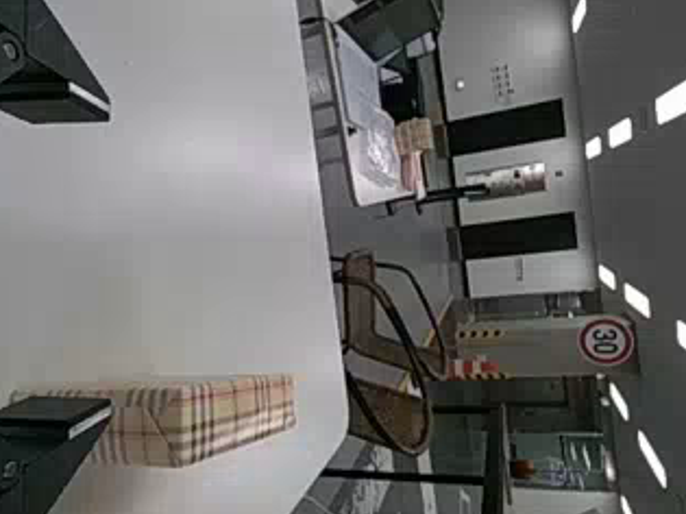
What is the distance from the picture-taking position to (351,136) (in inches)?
46.82

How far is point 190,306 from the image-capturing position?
0.366 meters

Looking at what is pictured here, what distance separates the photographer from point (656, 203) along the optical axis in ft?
18.616

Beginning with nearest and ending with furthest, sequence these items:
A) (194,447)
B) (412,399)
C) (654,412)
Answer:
(194,447), (412,399), (654,412)

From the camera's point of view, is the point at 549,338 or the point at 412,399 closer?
the point at 412,399

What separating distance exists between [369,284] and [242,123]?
125.8 cm

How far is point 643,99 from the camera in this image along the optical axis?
226.02 inches

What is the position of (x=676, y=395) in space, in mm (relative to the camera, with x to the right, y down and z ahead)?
(3924, 1635, 5708)

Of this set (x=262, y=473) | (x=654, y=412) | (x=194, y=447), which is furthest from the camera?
(x=654, y=412)

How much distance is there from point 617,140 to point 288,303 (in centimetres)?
793.4

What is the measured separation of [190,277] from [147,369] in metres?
0.083

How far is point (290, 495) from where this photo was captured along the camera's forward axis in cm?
48.3

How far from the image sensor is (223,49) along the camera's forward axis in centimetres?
46.1

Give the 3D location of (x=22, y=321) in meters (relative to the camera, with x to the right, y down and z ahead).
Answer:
(-0.164, 0.033, 0.233)

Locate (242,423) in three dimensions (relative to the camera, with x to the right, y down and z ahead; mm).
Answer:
(-46, 77, 216)

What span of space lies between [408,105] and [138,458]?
5.231ft

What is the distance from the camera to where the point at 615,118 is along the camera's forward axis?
7.086 meters

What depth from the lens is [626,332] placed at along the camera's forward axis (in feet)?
14.503

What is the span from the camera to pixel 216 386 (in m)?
0.203

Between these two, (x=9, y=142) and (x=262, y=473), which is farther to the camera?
(x=262, y=473)

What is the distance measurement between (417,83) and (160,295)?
1442 mm

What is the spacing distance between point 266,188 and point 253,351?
17.7 centimetres

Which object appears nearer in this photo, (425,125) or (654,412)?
(425,125)
